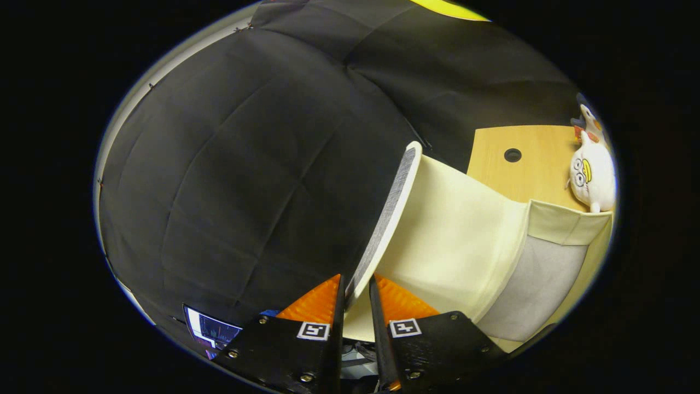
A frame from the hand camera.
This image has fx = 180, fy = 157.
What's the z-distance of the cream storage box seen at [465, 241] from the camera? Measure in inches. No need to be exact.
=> 7
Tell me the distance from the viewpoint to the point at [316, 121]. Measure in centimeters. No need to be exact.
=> 59
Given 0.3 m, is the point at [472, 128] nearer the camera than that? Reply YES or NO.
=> NO
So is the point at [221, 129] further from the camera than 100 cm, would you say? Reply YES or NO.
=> NO
